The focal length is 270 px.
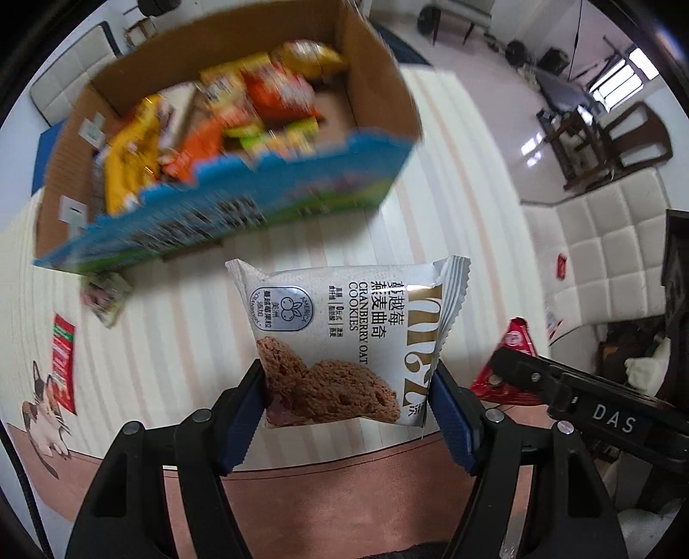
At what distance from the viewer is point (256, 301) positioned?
94 millimetres

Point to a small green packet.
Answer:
(106, 296)

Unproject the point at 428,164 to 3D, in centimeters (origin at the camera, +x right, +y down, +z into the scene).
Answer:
(9.1, -14.2, 26.0)

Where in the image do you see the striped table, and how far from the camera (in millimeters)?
(452,214), 259 millimeters

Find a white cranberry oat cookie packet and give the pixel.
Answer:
(349, 336)

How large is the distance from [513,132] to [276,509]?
1.778 m

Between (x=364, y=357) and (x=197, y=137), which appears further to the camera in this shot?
(x=197, y=137)

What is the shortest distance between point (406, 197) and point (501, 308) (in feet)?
0.522

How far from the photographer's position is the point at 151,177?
185 millimetres

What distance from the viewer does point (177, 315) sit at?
217 mm

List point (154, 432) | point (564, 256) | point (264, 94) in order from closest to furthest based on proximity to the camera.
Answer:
point (154, 432) → point (264, 94) → point (564, 256)

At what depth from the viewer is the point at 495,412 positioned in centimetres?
7.3

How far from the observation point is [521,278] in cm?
26.4

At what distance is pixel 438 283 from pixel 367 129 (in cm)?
19.7

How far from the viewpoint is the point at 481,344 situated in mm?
252

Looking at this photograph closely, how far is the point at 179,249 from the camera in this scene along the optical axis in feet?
0.696

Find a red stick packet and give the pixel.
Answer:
(65,361)

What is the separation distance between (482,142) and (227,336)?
0.379m

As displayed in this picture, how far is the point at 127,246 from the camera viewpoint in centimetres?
15.9

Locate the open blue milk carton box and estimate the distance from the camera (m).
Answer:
(224, 128), 0.198 m

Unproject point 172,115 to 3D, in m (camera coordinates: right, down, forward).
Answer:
(-0.183, -0.186, 0.187)

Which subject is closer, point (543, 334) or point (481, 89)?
point (543, 334)
